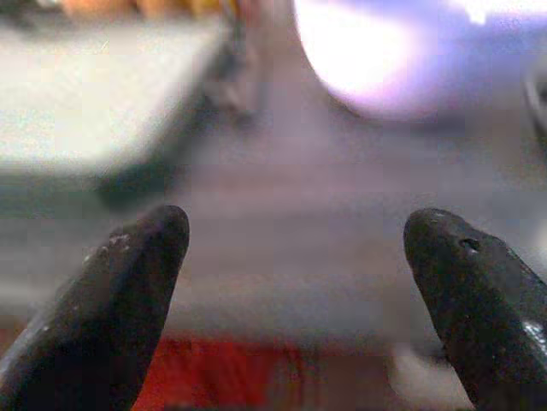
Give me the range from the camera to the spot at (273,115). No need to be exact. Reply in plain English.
It's about 212 mm away.
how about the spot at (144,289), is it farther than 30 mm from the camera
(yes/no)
yes
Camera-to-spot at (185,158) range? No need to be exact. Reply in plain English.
It's 182 mm away.
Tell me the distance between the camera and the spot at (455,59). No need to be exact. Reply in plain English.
147 mm.
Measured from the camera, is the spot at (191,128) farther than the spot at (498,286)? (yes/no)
yes
